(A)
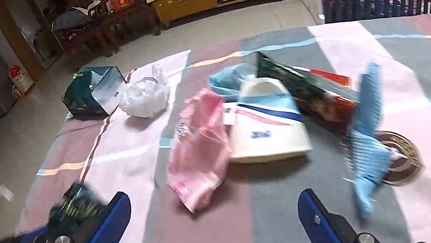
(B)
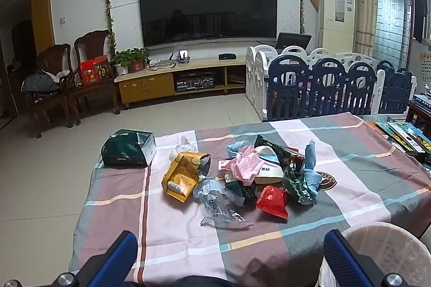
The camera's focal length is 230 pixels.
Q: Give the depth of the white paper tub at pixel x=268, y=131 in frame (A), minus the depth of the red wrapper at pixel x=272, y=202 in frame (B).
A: -22cm
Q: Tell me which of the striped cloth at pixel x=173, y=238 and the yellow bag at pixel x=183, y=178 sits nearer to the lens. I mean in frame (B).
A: the striped cloth
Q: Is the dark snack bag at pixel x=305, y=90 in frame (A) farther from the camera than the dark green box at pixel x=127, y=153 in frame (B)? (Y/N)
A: N
